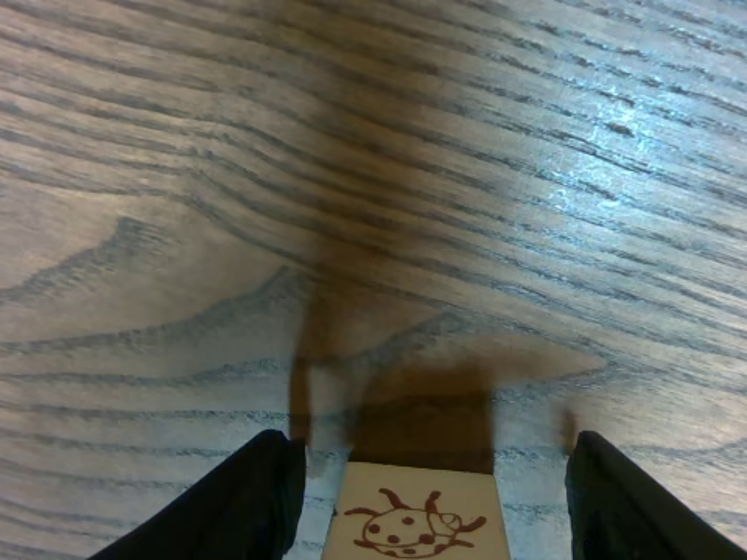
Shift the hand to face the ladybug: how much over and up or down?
Left by 0.1 inches; down by 0.1 inches.
